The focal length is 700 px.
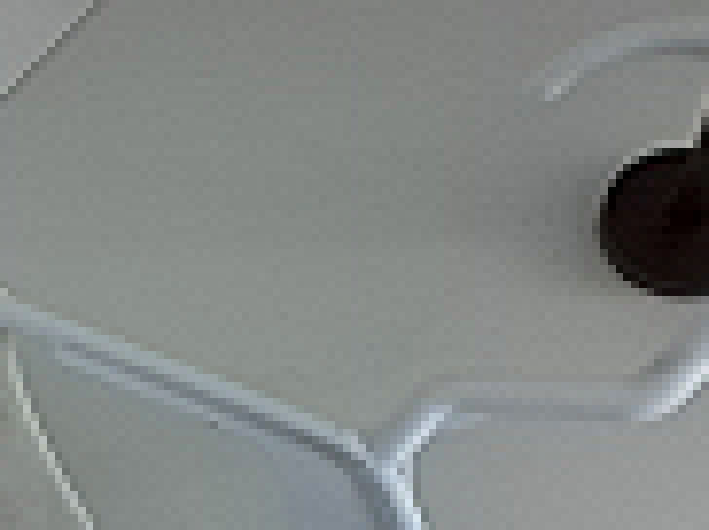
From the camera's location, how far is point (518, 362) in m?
0.226

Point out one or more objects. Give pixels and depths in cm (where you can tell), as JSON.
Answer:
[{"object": "hanger", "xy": [572, 393]}, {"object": "black hook", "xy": [689, 214], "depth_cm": 22.2}]

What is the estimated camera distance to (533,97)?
265mm

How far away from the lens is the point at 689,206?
0.219 meters

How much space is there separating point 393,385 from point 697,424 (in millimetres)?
88

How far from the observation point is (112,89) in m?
0.316

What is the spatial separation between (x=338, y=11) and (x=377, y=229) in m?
0.107

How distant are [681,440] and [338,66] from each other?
0.608 feet

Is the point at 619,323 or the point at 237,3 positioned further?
the point at 237,3

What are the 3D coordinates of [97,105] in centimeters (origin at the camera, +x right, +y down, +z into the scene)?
(-11.9, -7.4, 31.5)

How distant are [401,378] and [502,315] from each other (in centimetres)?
3.9

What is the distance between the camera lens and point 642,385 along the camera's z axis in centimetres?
21.4

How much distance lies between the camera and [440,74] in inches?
10.99

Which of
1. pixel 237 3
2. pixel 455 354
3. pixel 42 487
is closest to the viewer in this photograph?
pixel 42 487

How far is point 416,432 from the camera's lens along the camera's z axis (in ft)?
0.717

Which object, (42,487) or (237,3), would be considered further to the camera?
(237,3)

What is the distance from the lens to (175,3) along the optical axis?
1.079 ft

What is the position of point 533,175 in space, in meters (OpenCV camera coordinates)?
(0.061, -0.031, 0.253)
